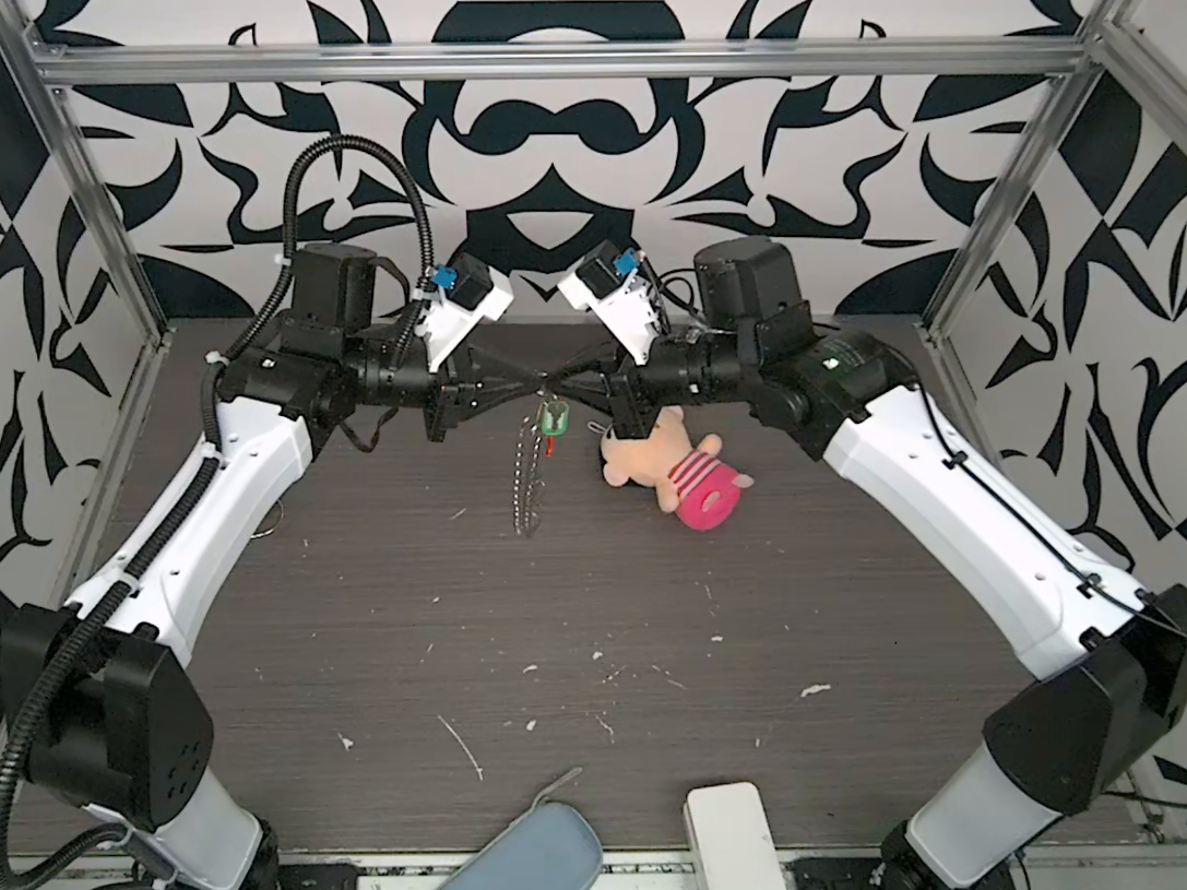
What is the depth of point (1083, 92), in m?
0.979
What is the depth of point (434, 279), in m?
0.635
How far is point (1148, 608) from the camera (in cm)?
45.0
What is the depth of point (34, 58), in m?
0.938
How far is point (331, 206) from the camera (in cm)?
113.9
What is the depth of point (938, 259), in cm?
121.8
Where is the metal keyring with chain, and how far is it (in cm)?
(527, 445), 79.1 cm
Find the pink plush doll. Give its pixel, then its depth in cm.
(691, 483), 98.7 cm
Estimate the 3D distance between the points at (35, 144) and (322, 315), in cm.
63.9
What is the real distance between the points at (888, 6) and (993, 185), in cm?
32.8
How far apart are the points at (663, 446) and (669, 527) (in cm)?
9.9
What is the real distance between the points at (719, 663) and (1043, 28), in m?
0.828
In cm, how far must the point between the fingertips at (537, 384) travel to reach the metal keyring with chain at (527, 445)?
8.1
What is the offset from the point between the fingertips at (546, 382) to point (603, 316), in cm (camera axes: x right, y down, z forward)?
4.0, -4.9, -8.7
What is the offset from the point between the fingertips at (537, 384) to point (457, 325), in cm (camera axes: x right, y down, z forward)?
-6.7, -4.5, -7.4
